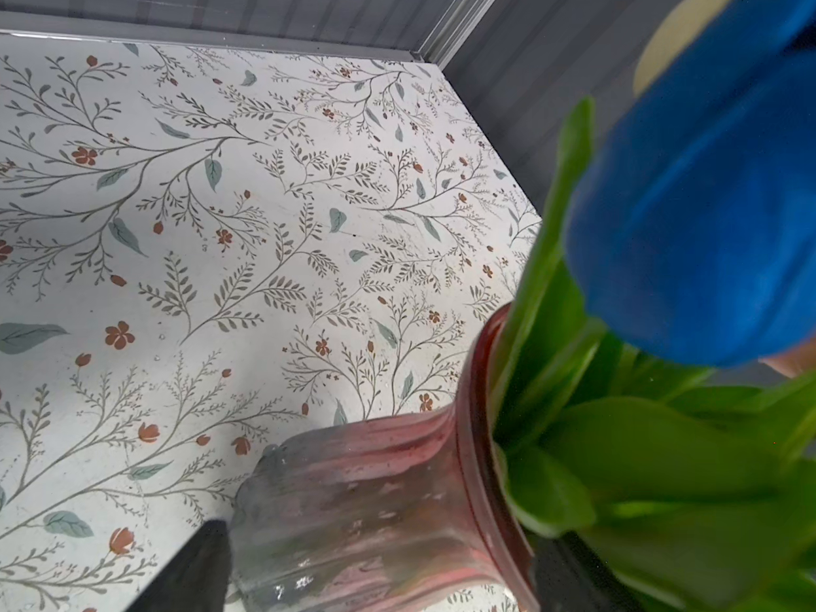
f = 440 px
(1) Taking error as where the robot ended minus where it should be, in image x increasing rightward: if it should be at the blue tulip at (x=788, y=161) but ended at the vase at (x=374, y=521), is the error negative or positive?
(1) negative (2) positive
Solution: 1
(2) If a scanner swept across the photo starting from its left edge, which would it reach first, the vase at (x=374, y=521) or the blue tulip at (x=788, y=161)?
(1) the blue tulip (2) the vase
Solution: 2
